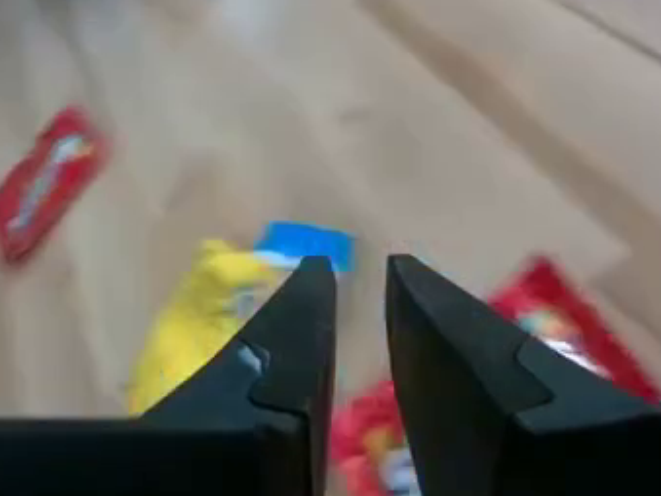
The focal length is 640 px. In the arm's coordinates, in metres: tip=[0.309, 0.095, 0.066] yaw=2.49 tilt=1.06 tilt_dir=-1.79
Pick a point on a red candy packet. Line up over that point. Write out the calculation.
Red candy packet: pixel (539, 301)
Going straight down, the gripper lands at: (534, 382)
Error right in the image ≈ 0.006 m
Error up in the image ≈ 0.021 m
Image right, in the arm's axes = (cos(yaw), sin(yaw)) = (cos(2.49), sin(2.49)) = (-0.795, 0.606)
Image up, in the arm's axes = (-sin(yaw), cos(yaw)) = (-0.606, -0.795)
Move = error right × image right + error up × image up = 0.006 × (-0.795, 0.606) + 0.021 × (-0.606, -0.795) = (-0.017, -0.013) m
Target = tip + move = (0.309, 0.095) + (-0.017, -0.013) = (0.292, 0.082) m
Distance to move = √((-0.017)² + (-0.013)²) = 0.021 m
Lined up to begin with (within 0.02 m)? 0.021 ≥ 0.02, so no
